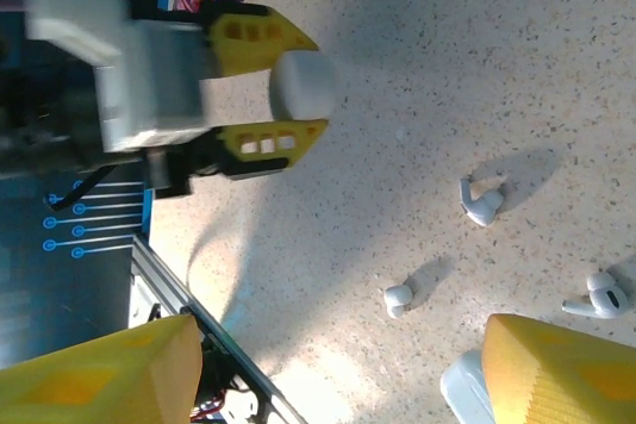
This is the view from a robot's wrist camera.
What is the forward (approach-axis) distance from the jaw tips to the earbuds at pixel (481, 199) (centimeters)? 17.0 centimeters
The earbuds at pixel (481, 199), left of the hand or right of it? right
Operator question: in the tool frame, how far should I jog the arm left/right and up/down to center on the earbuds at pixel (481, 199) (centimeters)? 8.5 centimeters right; 6.8 centimeters down
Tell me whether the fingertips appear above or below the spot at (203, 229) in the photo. below
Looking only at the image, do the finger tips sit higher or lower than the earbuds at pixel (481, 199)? lower
